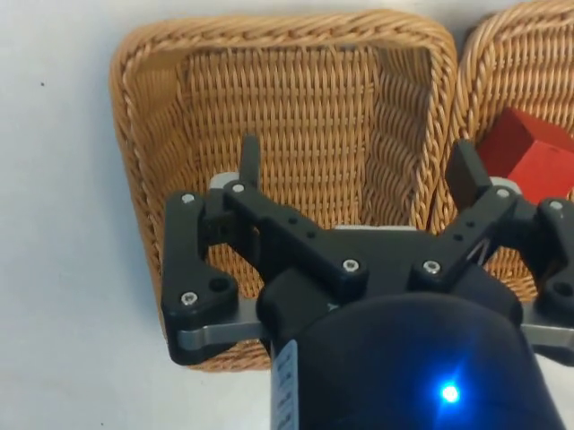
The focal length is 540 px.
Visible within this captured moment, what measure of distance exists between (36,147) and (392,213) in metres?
0.259

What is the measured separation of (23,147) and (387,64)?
0.257 meters

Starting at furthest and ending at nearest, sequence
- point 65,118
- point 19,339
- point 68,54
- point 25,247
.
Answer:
point 19,339 > point 25,247 > point 65,118 > point 68,54

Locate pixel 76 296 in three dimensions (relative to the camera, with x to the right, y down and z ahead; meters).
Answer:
(-0.188, 0.063, 0.486)

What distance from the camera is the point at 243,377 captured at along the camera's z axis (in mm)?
586

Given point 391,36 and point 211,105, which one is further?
point 211,105

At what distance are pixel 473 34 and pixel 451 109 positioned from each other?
0.044 meters

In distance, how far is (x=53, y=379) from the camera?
558 millimetres

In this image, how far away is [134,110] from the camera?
1.012ft

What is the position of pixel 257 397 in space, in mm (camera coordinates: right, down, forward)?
(-35, 193, 611)

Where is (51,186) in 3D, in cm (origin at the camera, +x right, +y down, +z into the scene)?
(-17.7, -2.8, 41.1)

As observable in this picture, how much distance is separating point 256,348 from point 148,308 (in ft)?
0.367

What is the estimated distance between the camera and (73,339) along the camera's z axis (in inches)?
20.53

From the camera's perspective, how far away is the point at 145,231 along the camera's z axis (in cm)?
36.7

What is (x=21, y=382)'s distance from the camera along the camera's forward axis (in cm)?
55.6

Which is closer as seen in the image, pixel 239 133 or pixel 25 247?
pixel 239 133

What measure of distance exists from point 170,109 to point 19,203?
154 mm

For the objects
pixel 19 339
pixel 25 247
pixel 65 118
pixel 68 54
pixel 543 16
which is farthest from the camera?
pixel 19 339

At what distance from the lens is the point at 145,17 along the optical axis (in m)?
0.338

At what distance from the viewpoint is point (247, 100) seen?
1.215ft

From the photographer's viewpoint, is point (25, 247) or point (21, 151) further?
point (25, 247)

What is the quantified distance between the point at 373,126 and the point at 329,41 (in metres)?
0.104

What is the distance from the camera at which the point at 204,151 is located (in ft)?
1.286
